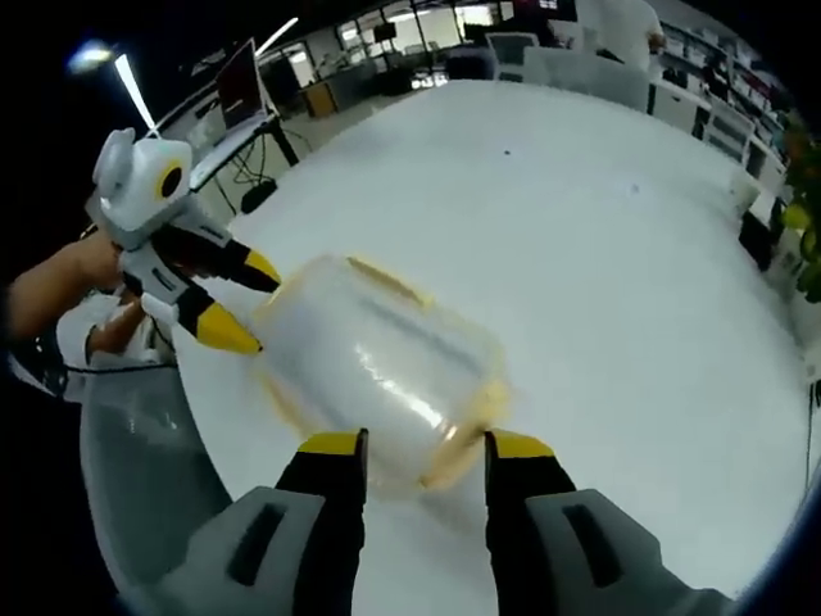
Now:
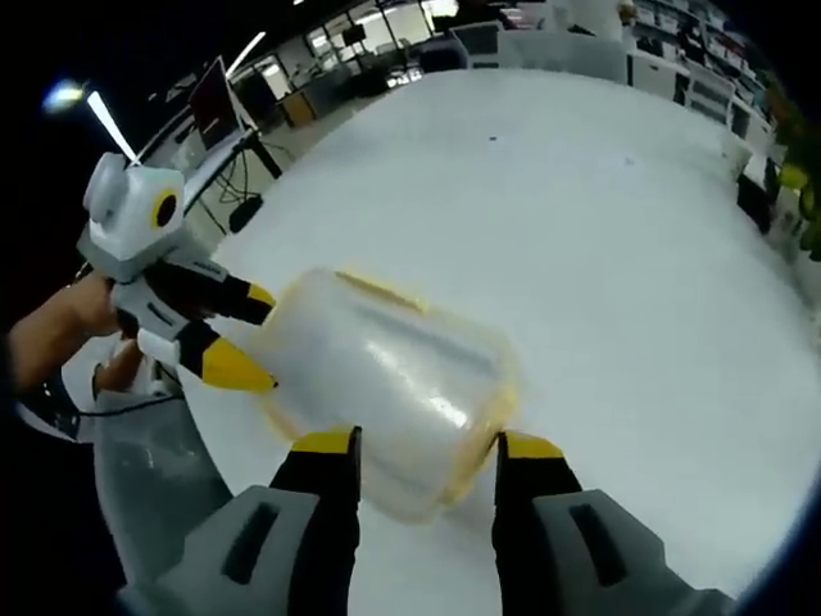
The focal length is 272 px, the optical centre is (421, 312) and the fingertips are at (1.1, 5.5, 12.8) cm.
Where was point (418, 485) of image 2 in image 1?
[398, 466]
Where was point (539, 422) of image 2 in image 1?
[524, 423]
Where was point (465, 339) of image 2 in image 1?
[460, 336]
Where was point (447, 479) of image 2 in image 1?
[432, 465]
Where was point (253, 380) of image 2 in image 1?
[242, 343]
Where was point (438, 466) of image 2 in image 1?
[420, 451]
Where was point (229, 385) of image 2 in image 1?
[220, 344]
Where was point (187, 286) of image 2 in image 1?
[190, 249]
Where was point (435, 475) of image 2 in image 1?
[416, 459]
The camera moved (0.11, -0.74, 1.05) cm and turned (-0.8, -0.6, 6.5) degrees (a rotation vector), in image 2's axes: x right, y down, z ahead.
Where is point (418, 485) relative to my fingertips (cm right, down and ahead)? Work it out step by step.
In image 1: (398, 466)
Lens distortion: too large to triangulate
Estimated depth ≈ 14.3 cm
Right of the camera ≈ -0.2 cm
Down from the camera ≈ 10.7 cm
From the fingertips = (right, down, depth) - fingertips = (-0.2, 10.7, 14.3) - (1.1, 5.5, 12.8) = (-1.3, 5.2, 1.5) cm
If I closed now, would that point be between the fingertips? no
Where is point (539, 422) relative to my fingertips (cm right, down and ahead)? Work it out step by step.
In image 1: (524, 423)
Lens distortion: too large to triangulate
Estimated depth ≈ 16.4 cm
Right of the camera ≈ 8.1 cm
Down from the camera ≈ 7.6 cm
From the fingertips = (right, down, depth) - fingertips = (8.1, 7.6, 16.4) - (1.1, 5.5, 12.8) = (7.0, 2.1, 3.6) cm
If I closed now, would that point be between the fingertips? no
